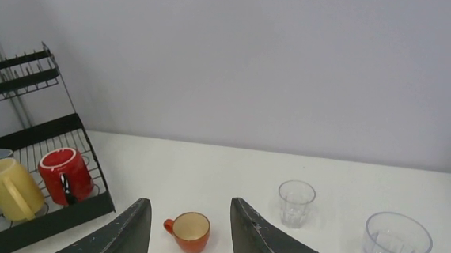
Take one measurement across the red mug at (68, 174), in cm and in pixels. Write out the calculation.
Actual span ≈ 8.2 cm
Endpoints: (45, 185), (86, 167)
Span in the image = √((86 − 45)² + (185 − 167)²) = 45 px
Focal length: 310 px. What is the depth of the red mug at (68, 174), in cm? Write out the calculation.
Depth = focal length × actual span / span in the image = 310 × 8.2 / 45 = 56.5 cm
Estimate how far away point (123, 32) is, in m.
0.71
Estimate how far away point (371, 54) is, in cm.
57.9
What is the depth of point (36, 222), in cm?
53.3
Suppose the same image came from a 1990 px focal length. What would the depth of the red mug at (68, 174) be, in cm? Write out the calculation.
Depth = focal length × actual span / span in the image = 1990 × 8.2 / 45 = 362.6 cm
